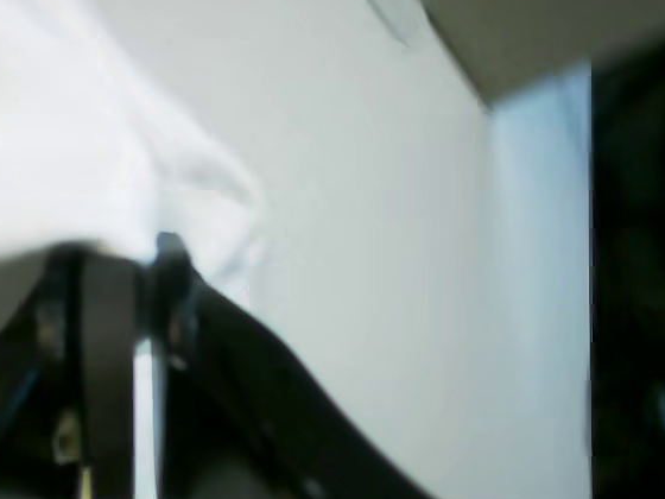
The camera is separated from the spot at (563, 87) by 817 mm.
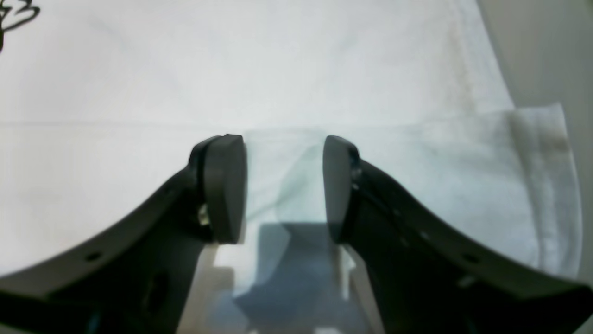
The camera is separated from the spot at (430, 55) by 147 mm.
